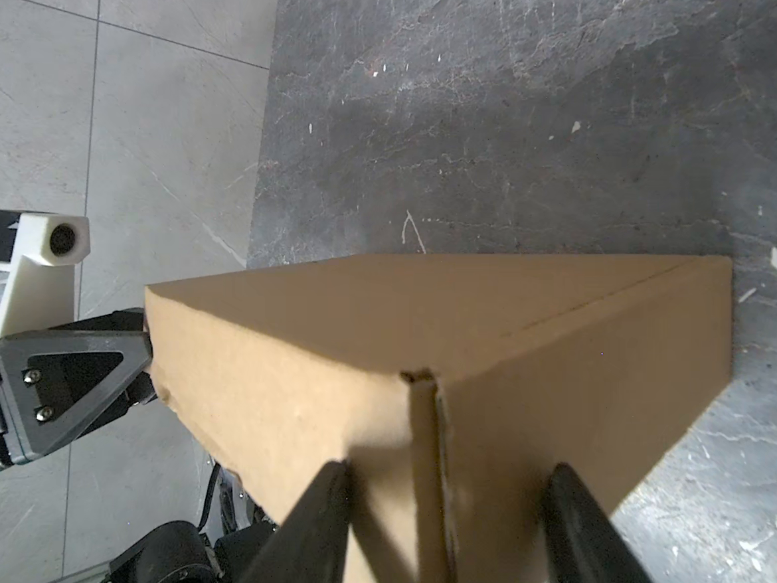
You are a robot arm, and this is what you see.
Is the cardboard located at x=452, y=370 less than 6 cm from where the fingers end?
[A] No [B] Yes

B

